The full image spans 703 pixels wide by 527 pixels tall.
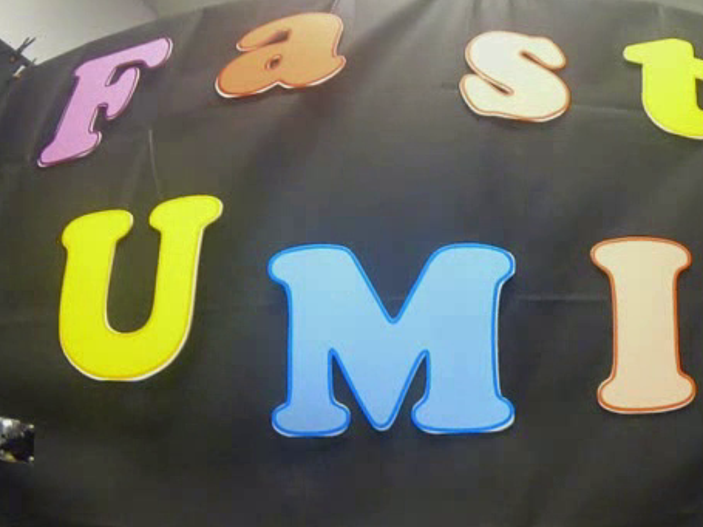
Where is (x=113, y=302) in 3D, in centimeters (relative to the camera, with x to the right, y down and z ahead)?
(-40.2, 4.3, 76.6)

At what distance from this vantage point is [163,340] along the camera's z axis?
73.8cm

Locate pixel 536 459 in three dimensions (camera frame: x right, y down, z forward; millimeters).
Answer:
(254, 310, 607)

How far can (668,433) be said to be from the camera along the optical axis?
578 millimetres

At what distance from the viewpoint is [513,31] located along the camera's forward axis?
2.724ft

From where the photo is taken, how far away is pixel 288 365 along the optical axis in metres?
0.706

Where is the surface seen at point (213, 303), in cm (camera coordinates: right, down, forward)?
(-21.4, 5.8, 74.9)

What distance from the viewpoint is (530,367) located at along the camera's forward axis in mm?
649

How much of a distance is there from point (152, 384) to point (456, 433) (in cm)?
47.9

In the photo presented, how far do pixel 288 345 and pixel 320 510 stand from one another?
0.276 metres

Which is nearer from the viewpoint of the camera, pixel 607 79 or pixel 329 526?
pixel 329 526

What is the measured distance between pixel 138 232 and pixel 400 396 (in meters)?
0.535

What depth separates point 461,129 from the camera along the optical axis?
77.3cm

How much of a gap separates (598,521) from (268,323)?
59.6cm

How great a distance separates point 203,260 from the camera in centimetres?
77.1

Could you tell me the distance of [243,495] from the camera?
2.168ft

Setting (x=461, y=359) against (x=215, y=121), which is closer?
(x=461, y=359)

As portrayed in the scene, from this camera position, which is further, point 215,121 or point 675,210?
point 215,121

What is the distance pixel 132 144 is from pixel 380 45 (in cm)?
47.9

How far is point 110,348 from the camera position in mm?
738

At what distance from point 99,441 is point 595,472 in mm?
789
